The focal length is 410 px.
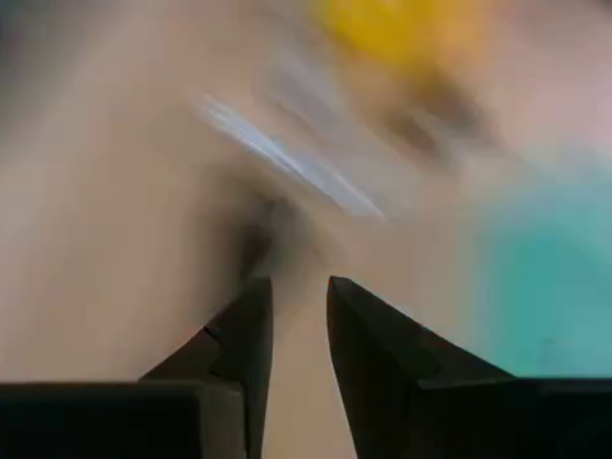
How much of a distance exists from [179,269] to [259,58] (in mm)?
161

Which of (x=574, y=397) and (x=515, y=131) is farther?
(x=515, y=131)

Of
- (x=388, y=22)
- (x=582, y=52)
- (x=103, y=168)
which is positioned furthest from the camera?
(x=582, y=52)

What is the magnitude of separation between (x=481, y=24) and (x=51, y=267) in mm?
394

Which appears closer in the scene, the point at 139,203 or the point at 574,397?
the point at 574,397

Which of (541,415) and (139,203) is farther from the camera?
(139,203)

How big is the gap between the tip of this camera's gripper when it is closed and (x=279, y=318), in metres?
0.122

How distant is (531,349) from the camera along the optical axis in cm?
27.5

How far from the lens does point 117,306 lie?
20.1 centimetres

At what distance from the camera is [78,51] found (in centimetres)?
24.3

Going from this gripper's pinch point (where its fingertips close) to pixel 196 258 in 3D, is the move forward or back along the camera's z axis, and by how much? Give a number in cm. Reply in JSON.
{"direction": "forward", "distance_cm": 11.3}

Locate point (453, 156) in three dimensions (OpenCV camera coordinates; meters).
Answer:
(0.106, -0.054, 0.313)

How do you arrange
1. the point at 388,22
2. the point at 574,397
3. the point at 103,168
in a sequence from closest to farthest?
1. the point at 574,397
2. the point at 103,168
3. the point at 388,22

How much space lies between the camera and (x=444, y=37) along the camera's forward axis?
361 millimetres

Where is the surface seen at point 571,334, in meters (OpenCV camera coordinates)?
(0.174, 0.069, 0.289)

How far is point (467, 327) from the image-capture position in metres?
0.265

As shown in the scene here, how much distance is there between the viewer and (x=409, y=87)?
32.4 cm

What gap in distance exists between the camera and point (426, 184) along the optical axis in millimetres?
296

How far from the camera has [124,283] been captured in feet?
0.675

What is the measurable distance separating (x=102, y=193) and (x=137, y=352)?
8.8 centimetres

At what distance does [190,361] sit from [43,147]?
8.25 inches

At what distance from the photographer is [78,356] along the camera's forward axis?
0.187 meters

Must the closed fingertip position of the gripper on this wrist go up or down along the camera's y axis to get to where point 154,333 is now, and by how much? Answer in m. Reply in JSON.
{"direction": "down", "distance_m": 0.034}

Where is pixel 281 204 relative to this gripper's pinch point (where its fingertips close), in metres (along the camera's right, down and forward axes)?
(-0.016, -0.033, 0.143)

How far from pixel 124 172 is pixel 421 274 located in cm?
18.9

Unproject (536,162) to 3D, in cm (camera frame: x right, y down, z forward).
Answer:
(17.8, -5.2, 33.9)

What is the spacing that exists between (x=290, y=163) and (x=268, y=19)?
120 millimetres
